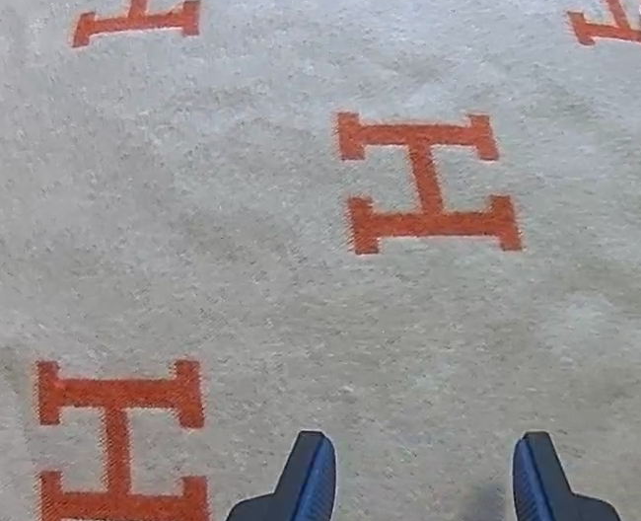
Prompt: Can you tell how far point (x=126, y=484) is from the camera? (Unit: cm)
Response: Approx. 13.8 centimeters

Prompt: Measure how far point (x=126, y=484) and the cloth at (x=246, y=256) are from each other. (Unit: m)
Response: Approx. 0.066 meters

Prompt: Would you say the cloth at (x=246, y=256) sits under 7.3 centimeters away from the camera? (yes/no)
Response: No

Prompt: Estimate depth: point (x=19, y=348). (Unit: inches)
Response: Approx. 5.9 inches

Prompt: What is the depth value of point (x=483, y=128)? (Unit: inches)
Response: Approx. 6.9 inches

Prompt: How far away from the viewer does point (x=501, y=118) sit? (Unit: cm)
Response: Approx. 17.6 centimeters

